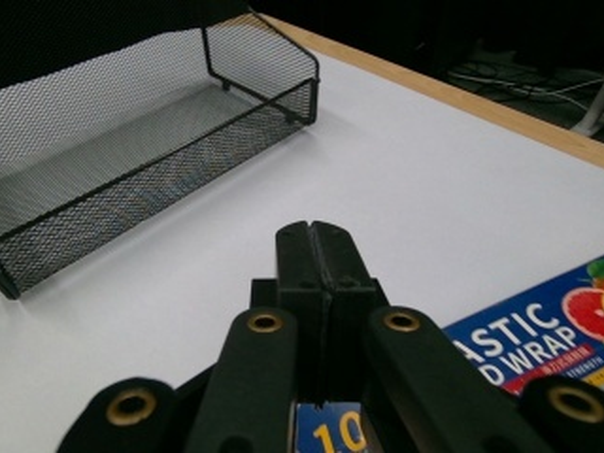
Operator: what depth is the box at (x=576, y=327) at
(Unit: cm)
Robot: 20.8
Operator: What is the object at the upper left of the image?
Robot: A black mesh tray
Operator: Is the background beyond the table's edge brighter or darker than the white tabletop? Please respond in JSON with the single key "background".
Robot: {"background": "darker"}
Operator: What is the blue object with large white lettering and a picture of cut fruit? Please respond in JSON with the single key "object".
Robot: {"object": "plastic food wrap box"}
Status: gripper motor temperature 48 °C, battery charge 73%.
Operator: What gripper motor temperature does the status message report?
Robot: The reported gripper motor temperature is 48 °C.
